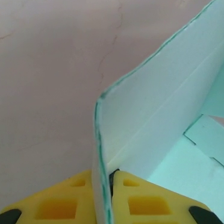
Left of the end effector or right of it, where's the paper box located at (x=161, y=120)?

I'm going with right.

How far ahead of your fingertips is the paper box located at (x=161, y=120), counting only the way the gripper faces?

Around 1.7 inches forward.

